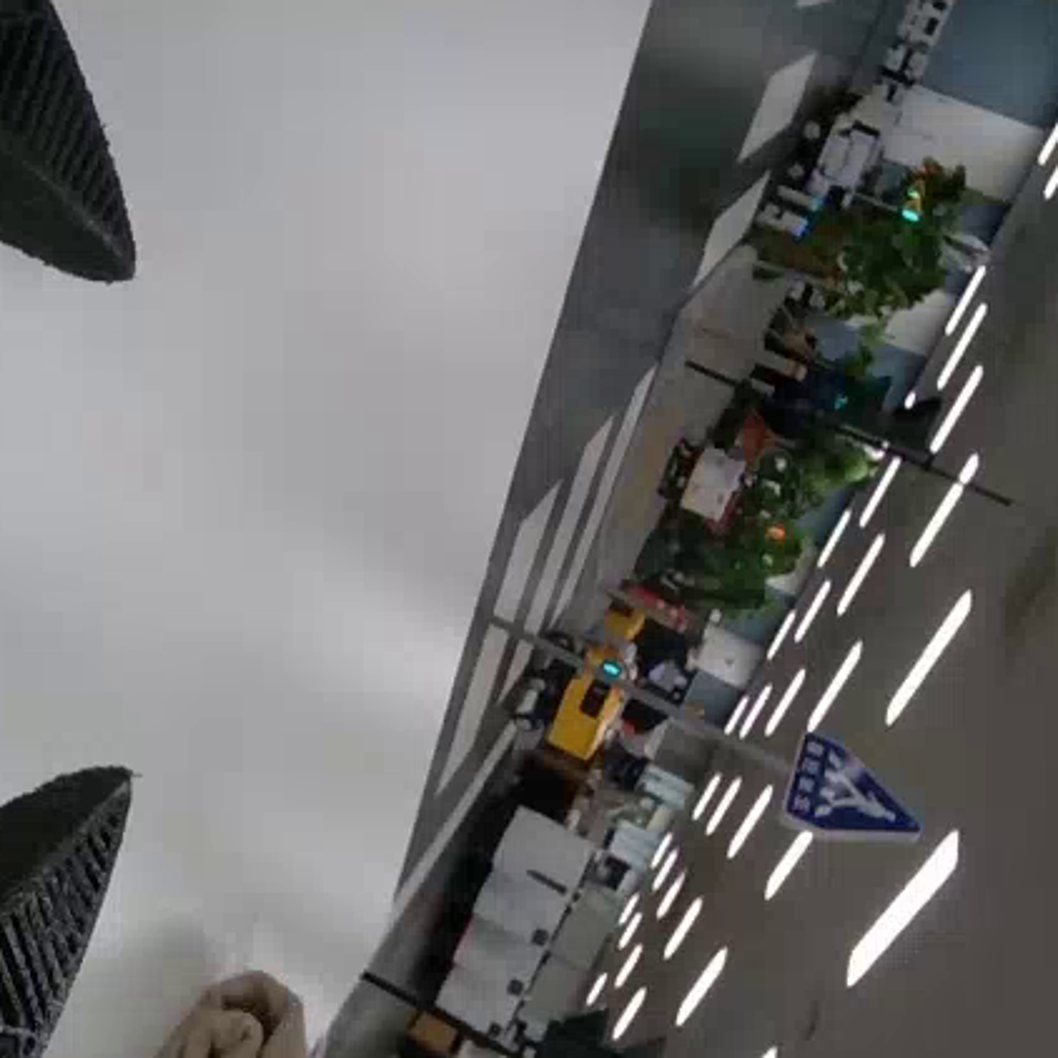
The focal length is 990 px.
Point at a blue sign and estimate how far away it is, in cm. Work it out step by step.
Location: (843, 790)
Edges: (793, 774), (914, 815)
Span in pixels = sqrt((914 - 793)**2 + (815 - 774)**2) = 128 px
Physical span ~ 48.0 cm
Depth = focal length * physical span / span in pixels = 990 * 48.0 / 128 = 371.2 cm
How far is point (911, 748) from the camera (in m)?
6.71
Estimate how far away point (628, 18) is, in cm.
49.5
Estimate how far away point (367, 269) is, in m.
0.36
